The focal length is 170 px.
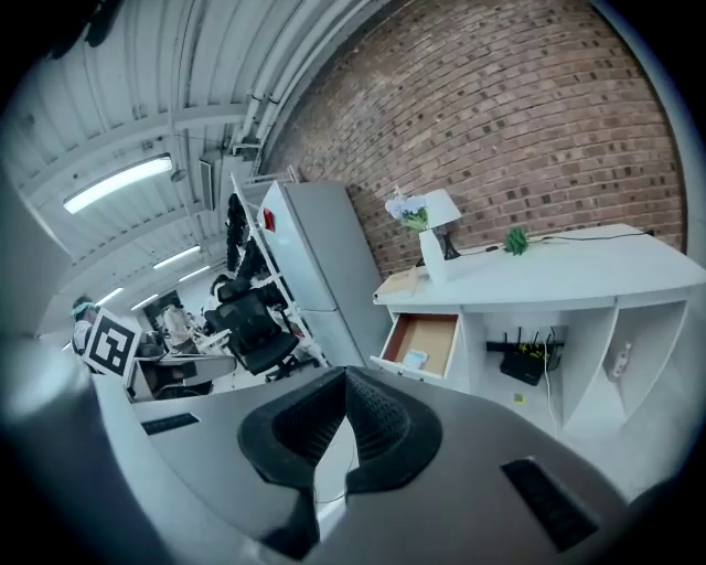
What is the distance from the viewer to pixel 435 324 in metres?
0.716

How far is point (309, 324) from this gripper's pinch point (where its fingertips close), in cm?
137.0

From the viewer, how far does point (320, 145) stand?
119.6 cm

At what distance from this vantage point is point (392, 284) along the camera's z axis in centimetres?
71.4

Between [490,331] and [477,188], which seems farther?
[490,331]

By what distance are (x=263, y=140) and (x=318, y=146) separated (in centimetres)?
77.8

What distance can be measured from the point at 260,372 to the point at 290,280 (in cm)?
78.1

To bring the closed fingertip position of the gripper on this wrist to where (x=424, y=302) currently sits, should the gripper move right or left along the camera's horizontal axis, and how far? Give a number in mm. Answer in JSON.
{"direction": "right", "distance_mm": 261}

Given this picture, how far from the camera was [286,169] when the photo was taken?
163.0 centimetres

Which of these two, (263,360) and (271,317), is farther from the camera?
(271,317)

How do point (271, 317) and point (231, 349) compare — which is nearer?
point (231, 349)

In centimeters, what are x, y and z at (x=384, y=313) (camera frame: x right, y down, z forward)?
(27.8, 25.5, 134.3)

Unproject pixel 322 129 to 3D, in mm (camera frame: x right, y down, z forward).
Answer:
(-237, -1299, 1106)

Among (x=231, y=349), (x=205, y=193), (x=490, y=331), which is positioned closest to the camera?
(x=490, y=331)

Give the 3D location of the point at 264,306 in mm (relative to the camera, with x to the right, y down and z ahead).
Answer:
(-928, 249, 1663)

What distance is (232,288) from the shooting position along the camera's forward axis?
1503 mm

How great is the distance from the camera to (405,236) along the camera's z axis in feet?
3.681

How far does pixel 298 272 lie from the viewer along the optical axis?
1.092 metres

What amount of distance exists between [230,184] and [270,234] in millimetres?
1721

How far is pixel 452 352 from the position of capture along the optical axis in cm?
49.1

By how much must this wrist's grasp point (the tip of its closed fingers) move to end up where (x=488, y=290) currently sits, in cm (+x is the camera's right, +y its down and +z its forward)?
(43.6, -2.9, 32.8)

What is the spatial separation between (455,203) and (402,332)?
2.563 feet

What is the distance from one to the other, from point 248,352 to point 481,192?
2.229 m

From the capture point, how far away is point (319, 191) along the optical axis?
1024 mm

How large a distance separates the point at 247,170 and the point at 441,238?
246.0 centimetres

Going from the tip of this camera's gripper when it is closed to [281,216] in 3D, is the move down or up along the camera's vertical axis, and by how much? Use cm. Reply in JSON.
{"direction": "up", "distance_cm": 45.5}

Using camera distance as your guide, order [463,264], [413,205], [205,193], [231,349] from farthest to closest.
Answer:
[205,193] → [231,349] → [463,264] → [413,205]
